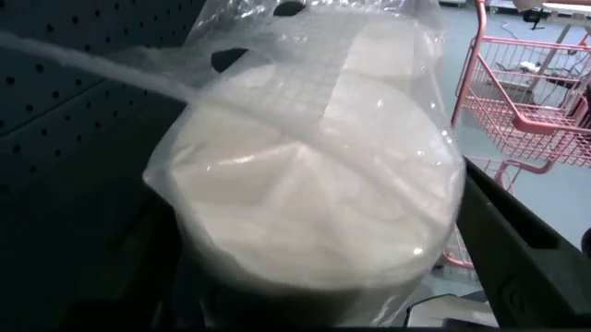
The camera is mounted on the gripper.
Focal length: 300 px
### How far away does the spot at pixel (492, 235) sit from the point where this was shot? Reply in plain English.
About 8.8cm from the camera.

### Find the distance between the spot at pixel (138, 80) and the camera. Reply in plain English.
About 36.0cm.

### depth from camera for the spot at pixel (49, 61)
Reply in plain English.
Its depth is about 27.0cm.

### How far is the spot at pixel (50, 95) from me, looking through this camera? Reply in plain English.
Around 27.7cm.

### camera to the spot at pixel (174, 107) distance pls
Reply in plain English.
I'd say 38.9cm.

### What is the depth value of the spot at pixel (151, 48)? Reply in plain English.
The spot at pixel (151, 48) sits about 37.3cm away.

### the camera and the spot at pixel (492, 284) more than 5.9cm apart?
yes

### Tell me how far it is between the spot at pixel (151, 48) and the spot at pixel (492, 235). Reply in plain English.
About 40.5cm.

